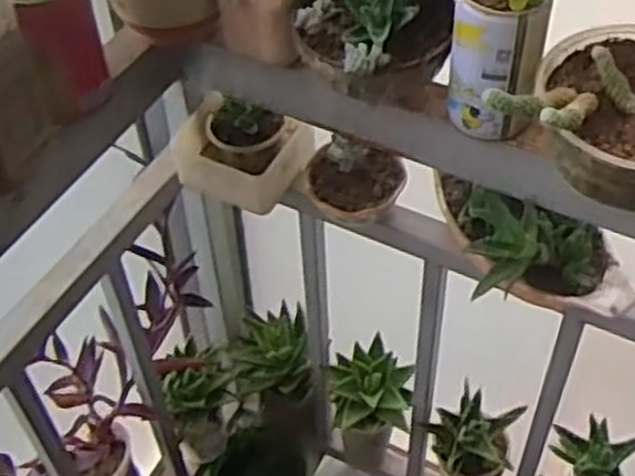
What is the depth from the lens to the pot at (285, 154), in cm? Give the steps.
Opposite edges: (178, 130), (299, 175)
Physical size across the line of sight ≈ 12.2 cm
Apparent size = √((299 - 178)² + (175 - 130)²) = 129 px
Focal length ≈ 820 px
Depth = focal length · physical size / apparent size = 820 · 12.2 / 129 = 77.6 cm
